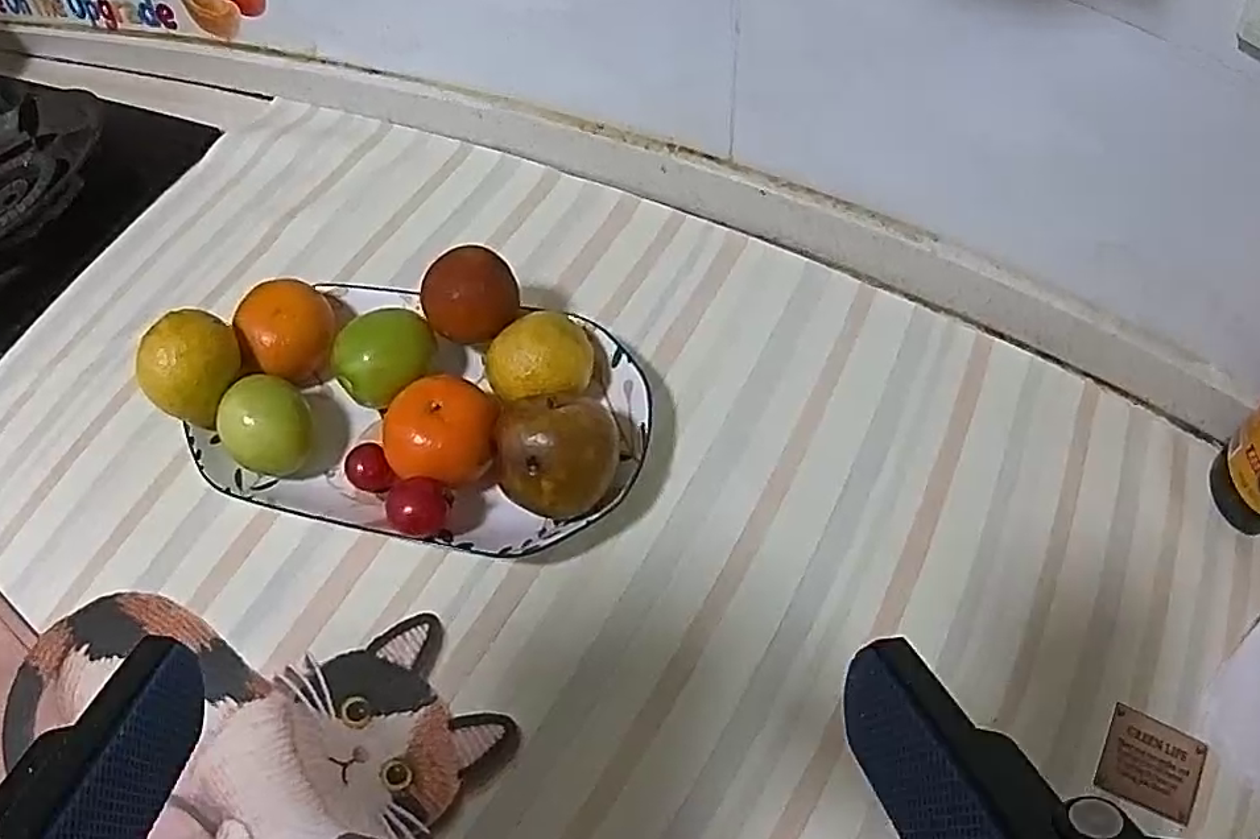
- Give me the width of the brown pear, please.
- 5.9 cm
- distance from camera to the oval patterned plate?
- 42.0 cm
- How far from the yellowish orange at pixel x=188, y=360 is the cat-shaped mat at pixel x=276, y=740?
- 20.9 cm
